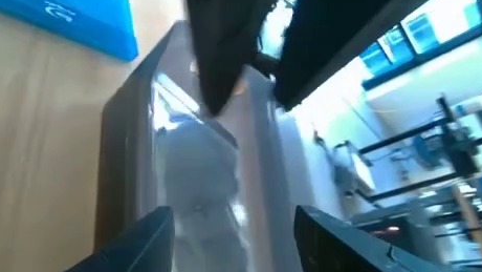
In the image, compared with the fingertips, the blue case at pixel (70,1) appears higher.
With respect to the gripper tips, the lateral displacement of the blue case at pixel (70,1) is 0.105 m left.
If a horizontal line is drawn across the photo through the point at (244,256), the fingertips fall above it.
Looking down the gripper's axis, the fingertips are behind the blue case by 0.167 m.
